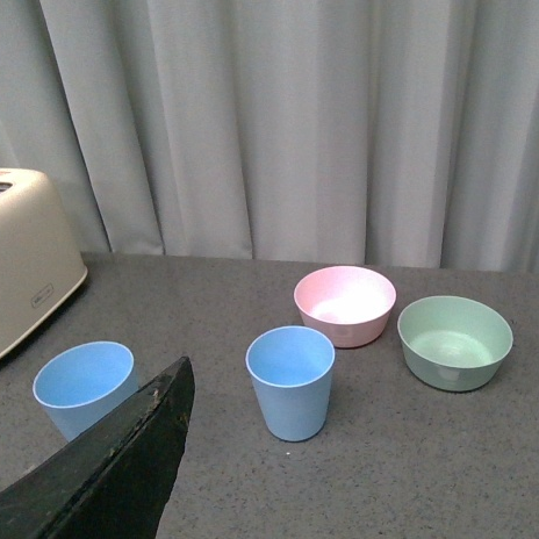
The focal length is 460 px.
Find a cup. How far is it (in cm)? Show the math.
Pixel: (290, 359)
Endpoints: (290, 327), (290, 440)
Size in the image = 440 - 327 = 113 px
True size ≈ 10.2 cm
Depth = focal length × true size / size in the image = 460 × 10.2 / 113 = 41.5 cm
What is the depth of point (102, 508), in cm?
6.7
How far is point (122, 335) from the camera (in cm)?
55.8
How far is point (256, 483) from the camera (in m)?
0.39
